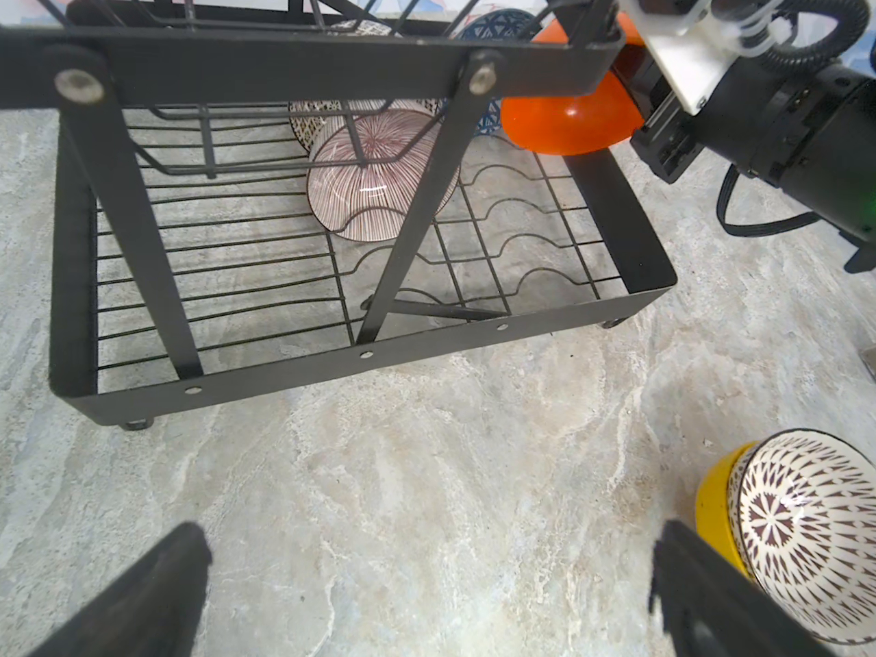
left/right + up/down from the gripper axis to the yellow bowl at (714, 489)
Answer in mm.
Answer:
right by 197 millimeters; down by 175 millimeters
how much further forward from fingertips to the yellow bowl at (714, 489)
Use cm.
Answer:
16.0 centimeters
